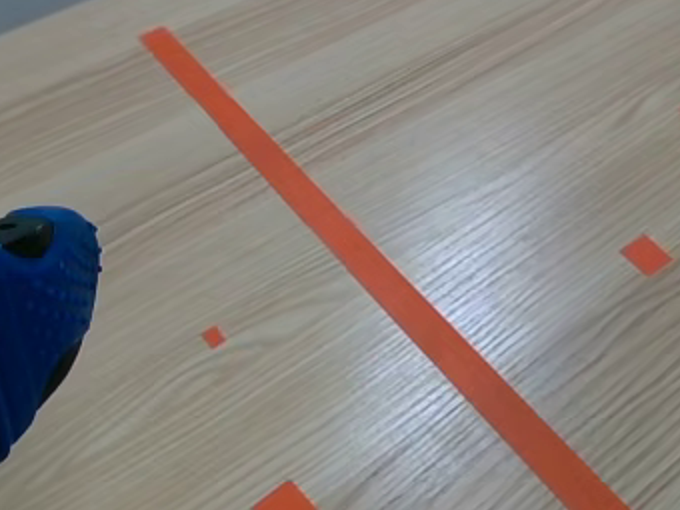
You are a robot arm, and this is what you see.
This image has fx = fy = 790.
Operator: What's the as-the-crow-flies distance from pixel (x=353, y=145) to pixel (x=495, y=295) in mm? Format: JSON
Robot: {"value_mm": 126}
Operator: Please tell me the depth of pixel (x=289, y=247) as seen from the camera. In mm, please. Format: JSON
Robot: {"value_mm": 407}
Operator: Please tell me the depth of pixel (x=353, y=145) as seen from the camera. In mm, please. Format: JSON
Robot: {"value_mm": 450}
